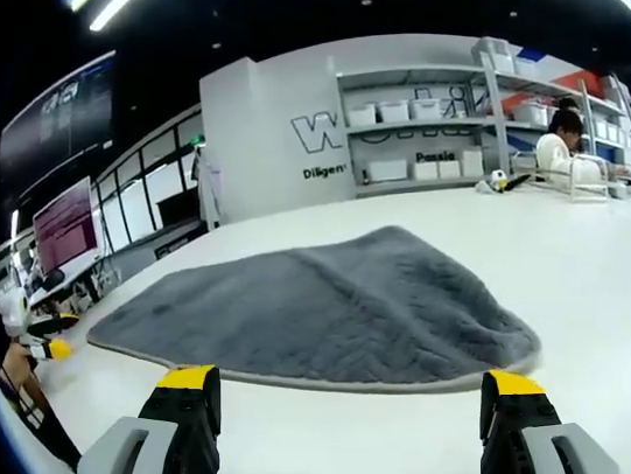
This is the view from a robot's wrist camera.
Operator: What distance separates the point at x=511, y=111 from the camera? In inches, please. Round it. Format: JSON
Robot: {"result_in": 77}
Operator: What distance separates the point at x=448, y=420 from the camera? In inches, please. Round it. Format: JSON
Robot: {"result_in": 4}
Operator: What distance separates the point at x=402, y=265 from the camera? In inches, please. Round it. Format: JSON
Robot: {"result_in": 13}
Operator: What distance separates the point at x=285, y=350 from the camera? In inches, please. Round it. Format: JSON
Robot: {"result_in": 9}
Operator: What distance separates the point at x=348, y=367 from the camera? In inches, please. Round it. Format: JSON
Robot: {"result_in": 7}
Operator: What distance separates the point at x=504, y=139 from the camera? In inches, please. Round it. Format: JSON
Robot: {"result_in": 66}
